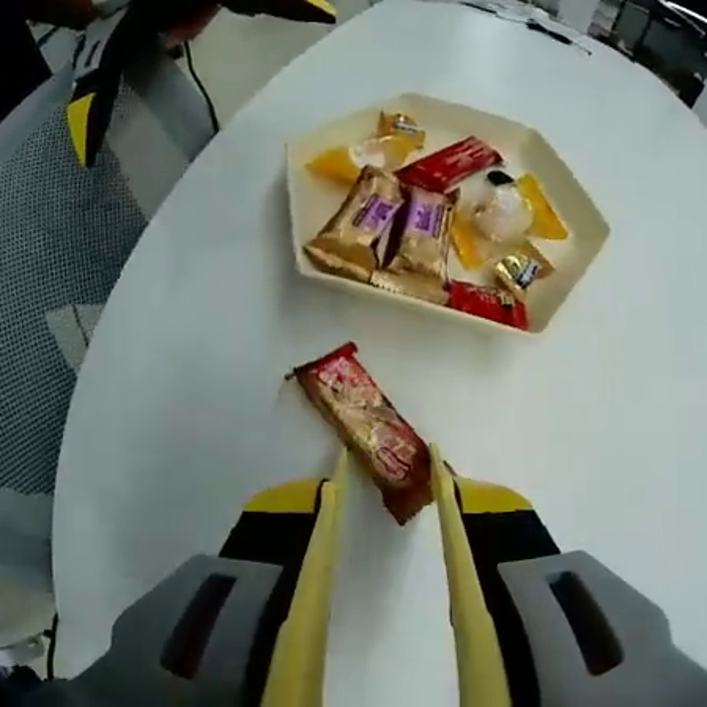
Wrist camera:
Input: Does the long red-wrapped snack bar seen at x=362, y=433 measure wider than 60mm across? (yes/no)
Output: No.
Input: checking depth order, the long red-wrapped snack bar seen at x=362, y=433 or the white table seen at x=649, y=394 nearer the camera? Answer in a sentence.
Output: Of the long red-wrapped snack bar seen at x=362, y=433 and the white table seen at x=649, y=394, nearest the camera position is the long red-wrapped snack bar.
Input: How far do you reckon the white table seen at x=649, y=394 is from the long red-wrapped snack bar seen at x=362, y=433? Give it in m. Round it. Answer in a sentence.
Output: The white table seen at x=649, y=394 and the long red-wrapped snack bar seen at x=362, y=433 are 0.19m apart.
